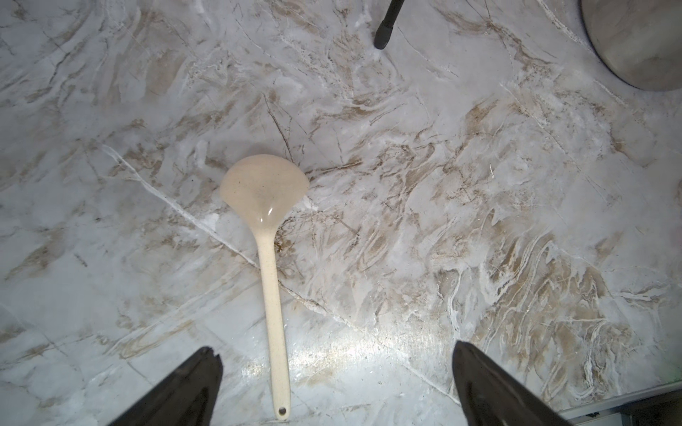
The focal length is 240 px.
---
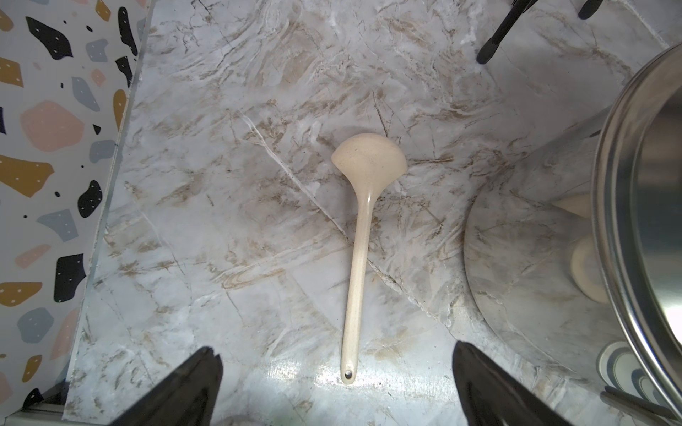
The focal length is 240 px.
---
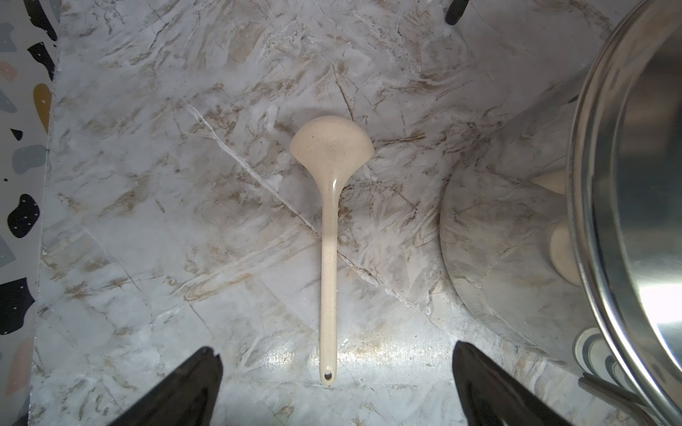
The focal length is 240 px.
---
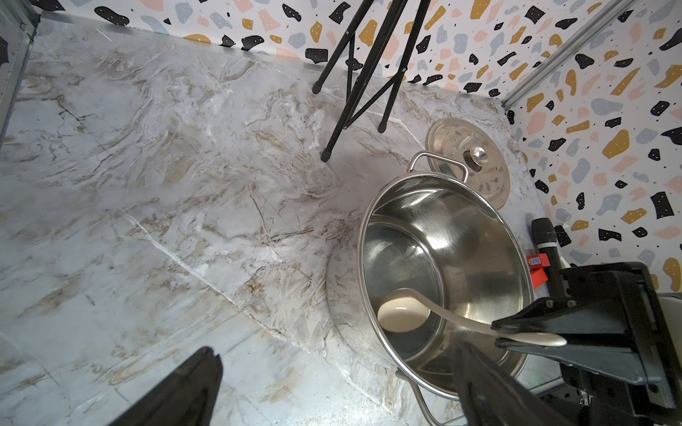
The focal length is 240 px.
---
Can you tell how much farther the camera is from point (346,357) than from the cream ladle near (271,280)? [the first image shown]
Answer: 4.1 centimetres.
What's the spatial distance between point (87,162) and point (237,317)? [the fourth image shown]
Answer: 31.4 centimetres.
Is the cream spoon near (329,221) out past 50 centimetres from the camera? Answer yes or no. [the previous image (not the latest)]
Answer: No.
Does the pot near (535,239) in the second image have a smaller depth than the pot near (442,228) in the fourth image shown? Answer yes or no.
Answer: Yes.
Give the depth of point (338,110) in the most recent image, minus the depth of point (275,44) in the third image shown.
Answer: 26.0 centimetres.
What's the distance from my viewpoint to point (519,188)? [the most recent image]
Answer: 66.5 centimetres.
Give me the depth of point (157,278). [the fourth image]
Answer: 33.9 centimetres.
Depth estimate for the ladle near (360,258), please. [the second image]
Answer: 26.2 centimetres.
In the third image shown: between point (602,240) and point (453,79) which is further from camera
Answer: Point (453,79).
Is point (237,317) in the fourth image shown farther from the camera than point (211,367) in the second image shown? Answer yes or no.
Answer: Yes.
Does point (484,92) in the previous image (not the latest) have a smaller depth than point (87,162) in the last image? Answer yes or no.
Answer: Yes.
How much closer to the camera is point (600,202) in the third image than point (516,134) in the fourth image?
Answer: 69.0 centimetres.
